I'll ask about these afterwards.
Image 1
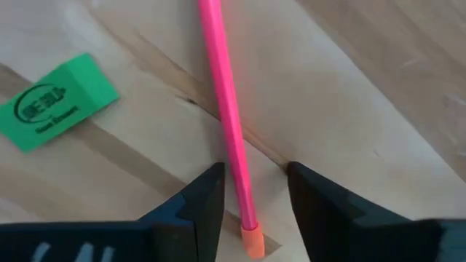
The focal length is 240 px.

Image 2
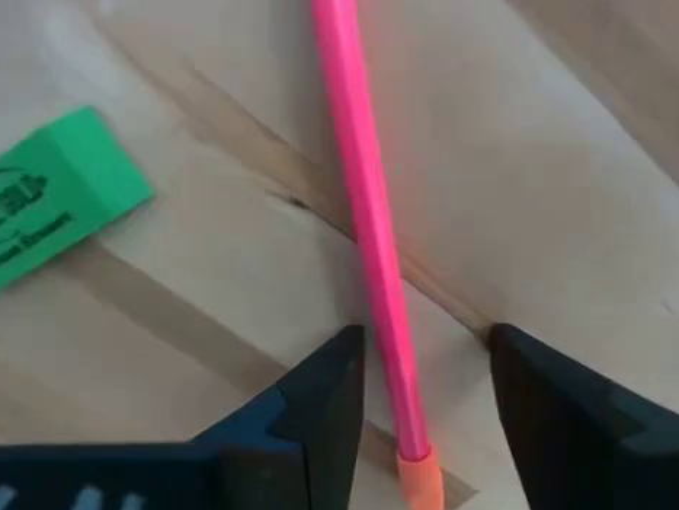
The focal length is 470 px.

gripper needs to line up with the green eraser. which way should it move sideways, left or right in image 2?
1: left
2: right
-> 1
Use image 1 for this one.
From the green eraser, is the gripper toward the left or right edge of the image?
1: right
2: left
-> 1
